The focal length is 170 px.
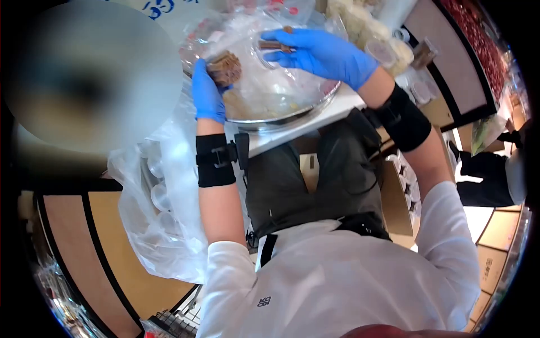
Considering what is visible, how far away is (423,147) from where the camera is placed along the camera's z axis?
199 millimetres

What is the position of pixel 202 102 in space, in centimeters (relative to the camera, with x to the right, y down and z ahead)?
(-12.9, -11.7, 28.0)

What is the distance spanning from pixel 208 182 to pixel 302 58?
274 millimetres

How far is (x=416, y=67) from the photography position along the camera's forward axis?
37.7 cm

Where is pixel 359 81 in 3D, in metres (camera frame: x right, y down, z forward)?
(0.123, -0.123, 0.203)

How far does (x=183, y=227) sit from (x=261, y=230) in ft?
0.830

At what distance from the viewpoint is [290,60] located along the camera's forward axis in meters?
0.240

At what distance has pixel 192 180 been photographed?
34.2cm

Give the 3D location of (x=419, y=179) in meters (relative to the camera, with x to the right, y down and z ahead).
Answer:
(0.272, 0.023, 0.234)

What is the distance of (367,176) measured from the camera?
17.82 inches

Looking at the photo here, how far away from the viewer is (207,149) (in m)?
0.305

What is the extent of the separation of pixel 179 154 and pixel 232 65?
210 mm

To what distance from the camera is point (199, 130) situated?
289 mm

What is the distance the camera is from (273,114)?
0.410 m

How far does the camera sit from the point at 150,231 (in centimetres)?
28.2

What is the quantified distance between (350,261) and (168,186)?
372mm

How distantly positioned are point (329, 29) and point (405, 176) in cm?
54.3
